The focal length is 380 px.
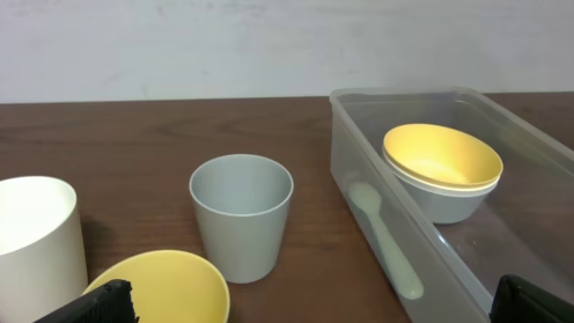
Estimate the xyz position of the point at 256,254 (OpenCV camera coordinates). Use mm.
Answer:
(-23, 71, 288)

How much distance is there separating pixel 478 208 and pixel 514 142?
8.2cm

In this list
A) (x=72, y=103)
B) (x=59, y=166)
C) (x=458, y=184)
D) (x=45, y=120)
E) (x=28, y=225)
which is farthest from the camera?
(x=72, y=103)

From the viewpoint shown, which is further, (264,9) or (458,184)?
(264,9)

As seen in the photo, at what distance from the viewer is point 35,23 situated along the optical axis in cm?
50.3

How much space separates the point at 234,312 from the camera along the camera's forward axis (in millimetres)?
286

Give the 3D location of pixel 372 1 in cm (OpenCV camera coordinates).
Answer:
(12.8, -24.1, 56.1)

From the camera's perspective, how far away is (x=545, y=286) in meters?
0.314

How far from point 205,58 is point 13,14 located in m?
0.241

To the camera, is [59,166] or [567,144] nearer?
[59,166]

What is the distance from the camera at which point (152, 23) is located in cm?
52.6

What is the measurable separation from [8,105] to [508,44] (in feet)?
2.620

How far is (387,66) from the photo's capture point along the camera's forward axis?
0.625 metres

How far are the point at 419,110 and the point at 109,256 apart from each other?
0.356 metres

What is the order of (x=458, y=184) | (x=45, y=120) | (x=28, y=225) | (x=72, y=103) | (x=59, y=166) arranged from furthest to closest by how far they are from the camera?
(x=72, y=103)
(x=45, y=120)
(x=59, y=166)
(x=458, y=184)
(x=28, y=225)

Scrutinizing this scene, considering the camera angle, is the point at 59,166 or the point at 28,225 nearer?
the point at 28,225

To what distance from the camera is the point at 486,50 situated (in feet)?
2.097

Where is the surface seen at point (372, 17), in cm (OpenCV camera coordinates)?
(13.2, -22.1, 57.4)

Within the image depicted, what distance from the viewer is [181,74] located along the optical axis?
57.3cm

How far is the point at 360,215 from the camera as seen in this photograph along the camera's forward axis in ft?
1.174

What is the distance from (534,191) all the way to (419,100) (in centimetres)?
15.5

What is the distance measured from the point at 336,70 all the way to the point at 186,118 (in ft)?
0.818

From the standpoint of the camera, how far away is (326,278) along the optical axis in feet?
1.038
